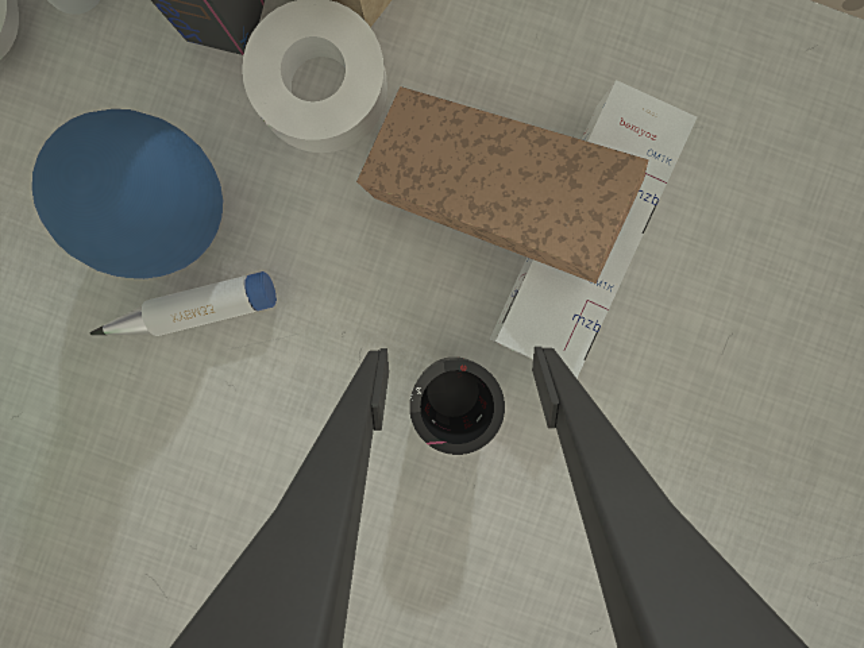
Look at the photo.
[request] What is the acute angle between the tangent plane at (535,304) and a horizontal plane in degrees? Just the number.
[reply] 0
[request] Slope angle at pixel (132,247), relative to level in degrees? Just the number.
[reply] 52
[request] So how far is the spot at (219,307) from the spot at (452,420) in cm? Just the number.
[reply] 12.9
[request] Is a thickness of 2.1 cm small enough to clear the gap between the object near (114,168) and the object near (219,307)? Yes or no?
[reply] no
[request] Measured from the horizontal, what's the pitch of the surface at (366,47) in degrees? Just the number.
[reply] 0
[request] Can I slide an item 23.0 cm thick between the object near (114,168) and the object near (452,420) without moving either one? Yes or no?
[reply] no
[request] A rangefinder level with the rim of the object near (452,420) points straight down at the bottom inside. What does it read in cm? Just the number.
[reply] 5.1
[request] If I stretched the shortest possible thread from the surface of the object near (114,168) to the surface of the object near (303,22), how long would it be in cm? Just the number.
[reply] 3.3
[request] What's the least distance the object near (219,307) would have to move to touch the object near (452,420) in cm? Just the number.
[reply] 8.3
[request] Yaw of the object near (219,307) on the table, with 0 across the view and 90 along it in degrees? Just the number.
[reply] 14
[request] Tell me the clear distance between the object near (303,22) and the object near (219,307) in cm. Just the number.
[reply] 6.7
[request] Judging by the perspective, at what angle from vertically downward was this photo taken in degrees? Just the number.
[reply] 0
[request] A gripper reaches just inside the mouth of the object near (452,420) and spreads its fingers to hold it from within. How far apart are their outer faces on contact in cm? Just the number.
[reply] 3.1
